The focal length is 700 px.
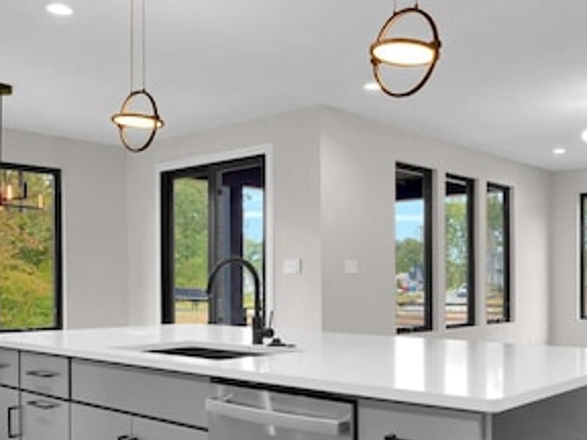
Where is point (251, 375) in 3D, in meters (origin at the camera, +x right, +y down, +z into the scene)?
(-0.11, 0.44, 1.99)

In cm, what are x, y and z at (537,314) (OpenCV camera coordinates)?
(320, 124, 871)

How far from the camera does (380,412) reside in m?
1.69

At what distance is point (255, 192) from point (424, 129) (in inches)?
72.4

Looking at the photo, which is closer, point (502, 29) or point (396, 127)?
point (502, 29)

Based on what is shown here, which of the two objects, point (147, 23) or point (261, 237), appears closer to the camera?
point (147, 23)

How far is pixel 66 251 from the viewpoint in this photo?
779cm

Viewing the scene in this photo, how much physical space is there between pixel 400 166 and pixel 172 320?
9.74 feet

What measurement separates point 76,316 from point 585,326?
20.3 feet

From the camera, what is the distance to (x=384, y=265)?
6457 mm

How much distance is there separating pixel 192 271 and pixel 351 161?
2.35m

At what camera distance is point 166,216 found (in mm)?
7840

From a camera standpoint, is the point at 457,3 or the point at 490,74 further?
the point at 490,74

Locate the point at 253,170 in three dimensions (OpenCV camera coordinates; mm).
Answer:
(-368, -492, 7453)

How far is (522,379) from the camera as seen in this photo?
1.67 meters

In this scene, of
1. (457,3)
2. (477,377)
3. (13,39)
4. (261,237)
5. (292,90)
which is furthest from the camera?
(261,237)

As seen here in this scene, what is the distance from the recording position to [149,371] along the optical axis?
2.50 m

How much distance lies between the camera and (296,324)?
240 inches

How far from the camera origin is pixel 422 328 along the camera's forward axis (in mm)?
7116

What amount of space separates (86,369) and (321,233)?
11.0ft

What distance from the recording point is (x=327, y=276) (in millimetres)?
5952

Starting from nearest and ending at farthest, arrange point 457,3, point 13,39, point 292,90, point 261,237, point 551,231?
point 457,3
point 13,39
point 292,90
point 261,237
point 551,231

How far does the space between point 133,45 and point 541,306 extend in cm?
623
